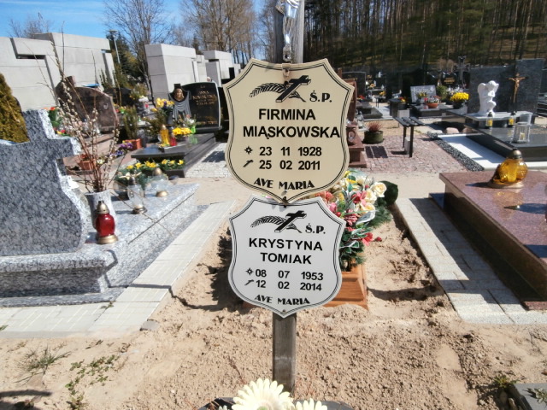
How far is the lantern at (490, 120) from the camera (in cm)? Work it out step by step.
Edges: (490, 110), (488, 128)
True span ≈ 32.2 cm
Span in the image = √((490 - 488)² + (128 - 110)²) = 18 px
Focal length ≈ 380 px
Distance from the camera = focal length · true span / span in the image = 380 · 32.2 / 18 = 679.8 cm
